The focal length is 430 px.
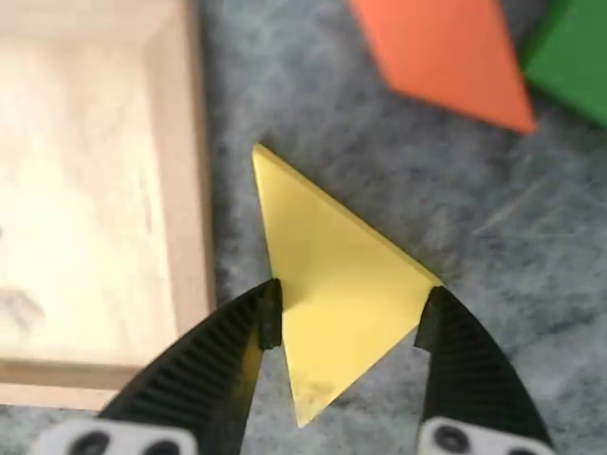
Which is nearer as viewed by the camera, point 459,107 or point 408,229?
point 459,107

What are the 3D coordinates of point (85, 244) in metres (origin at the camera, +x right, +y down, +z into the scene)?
(-0.064, 0.005, 0.121)

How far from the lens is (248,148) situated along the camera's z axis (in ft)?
0.354

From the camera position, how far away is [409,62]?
0.089 metres

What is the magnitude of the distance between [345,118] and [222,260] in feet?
0.174

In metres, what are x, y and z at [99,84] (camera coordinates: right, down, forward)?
(-0.050, -0.034, 0.101)

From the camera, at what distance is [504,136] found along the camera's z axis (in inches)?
4.11

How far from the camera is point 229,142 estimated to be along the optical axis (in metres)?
0.107

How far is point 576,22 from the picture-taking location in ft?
0.279

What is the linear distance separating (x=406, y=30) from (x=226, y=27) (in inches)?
1.55

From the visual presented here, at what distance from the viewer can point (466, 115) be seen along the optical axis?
0.102 m

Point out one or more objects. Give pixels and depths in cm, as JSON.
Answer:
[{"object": "orange parallelogram", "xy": [442, 52], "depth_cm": 8.8}, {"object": "tray wall", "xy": [194, 189], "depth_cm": 10.7}, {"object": "yellow triangle", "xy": [332, 275], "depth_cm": 11.6}]

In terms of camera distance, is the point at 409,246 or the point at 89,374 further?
the point at 89,374

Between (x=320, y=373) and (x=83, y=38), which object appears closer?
(x=83, y=38)

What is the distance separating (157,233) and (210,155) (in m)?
0.028

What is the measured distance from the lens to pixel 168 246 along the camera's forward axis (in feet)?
0.375

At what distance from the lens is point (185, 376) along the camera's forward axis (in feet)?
0.292
